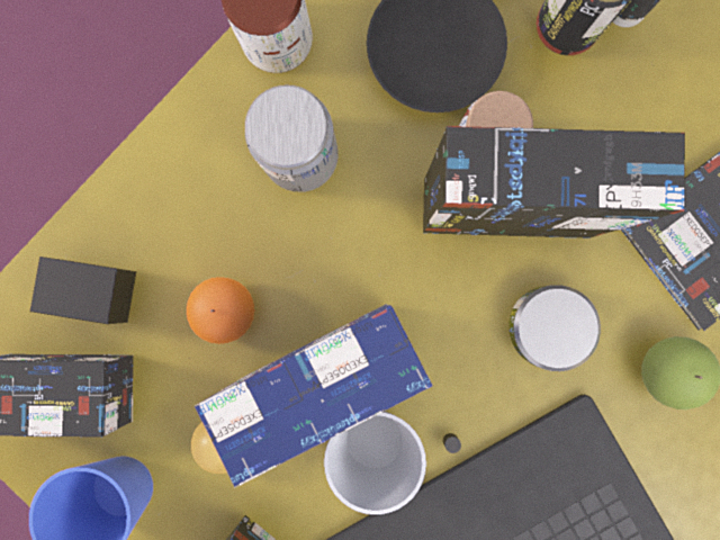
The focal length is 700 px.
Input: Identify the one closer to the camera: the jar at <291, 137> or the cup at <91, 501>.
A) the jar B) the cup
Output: A)
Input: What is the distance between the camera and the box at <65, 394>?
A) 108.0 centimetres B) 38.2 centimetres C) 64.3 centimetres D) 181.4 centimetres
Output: C)
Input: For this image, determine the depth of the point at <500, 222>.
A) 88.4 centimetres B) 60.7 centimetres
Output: B)
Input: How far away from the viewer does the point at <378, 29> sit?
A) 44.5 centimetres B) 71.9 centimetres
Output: B)
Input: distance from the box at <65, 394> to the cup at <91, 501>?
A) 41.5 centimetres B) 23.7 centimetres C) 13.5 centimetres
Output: C)
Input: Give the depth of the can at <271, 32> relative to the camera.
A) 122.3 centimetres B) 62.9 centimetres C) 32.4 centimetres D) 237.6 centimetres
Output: B)
